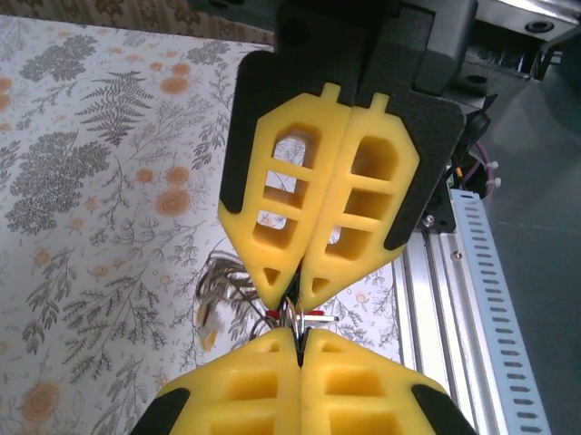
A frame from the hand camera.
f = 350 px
**Question:** Determine whether the spot at pixel <123, 294> is positioned farther from the camera than the spot at pixel <54, 139>.
(A) Yes
(B) No
**Answer:** (B) No

**Question:** How much distance separates the camera from the spot at pixel <120, 380>?
(A) 218 millimeters
(B) 307 millimeters
**Answer:** (B) 307 millimeters

**Question:** So how far away from us is the spot at pixel <23, 319> in this picture?
(A) 328 millimeters
(B) 189 millimeters
(C) 569 millimeters
**Answer:** (A) 328 millimeters

**Question:** Check whether the distance from the camera to the spot at pixel <513, 345> is below 200 millimeters.
(A) No
(B) Yes
**Answer:** (A) No

**Question:** Measure the straight-line distance from the spot at pixel <23, 319> to the spot at pixel <379, 322>.
(A) 341 millimeters
(B) 230 millimeters
**Answer:** (A) 341 millimeters

**Question:** Between the spot at pixel <120, 380> and the spot at pixel <54, 139>, how far is it?
(A) 47 millimeters
(B) 324 millimeters
(C) 170 millimeters
(D) 89 millimeters
**Answer:** (B) 324 millimeters

**Question:** If I'm looking through this camera, how far away is the spot at pixel <379, 322>?
(A) 356 millimeters
(B) 645 millimeters
**Answer:** (A) 356 millimeters

